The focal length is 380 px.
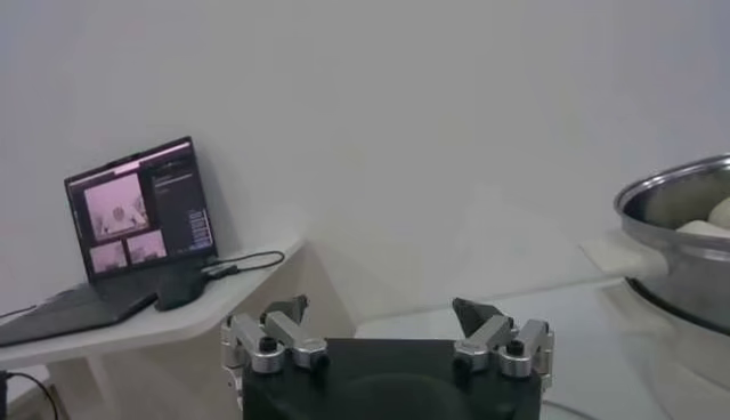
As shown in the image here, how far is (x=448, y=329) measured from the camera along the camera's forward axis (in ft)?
2.145

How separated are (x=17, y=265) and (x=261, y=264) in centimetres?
77.8

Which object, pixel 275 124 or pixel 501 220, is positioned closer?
pixel 501 220

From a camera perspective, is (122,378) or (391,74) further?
(122,378)

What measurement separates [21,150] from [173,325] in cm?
74.8

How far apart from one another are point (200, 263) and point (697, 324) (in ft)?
2.392

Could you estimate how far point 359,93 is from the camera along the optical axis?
67.8cm

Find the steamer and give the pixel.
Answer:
[672, 229]

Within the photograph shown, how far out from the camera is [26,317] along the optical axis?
27.54 inches

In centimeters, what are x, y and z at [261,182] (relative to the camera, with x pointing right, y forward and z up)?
(-21.2, 75.7, 6.0)

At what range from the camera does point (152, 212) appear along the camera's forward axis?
788 millimetres

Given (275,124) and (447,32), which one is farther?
(275,124)

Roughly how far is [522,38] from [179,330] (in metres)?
0.657

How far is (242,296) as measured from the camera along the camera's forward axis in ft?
1.750

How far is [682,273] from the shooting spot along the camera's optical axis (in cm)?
29.0

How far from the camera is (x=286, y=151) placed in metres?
0.732

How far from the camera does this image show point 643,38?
0.568 meters

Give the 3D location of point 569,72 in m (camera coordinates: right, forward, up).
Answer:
(0.327, 0.600, 0.224)
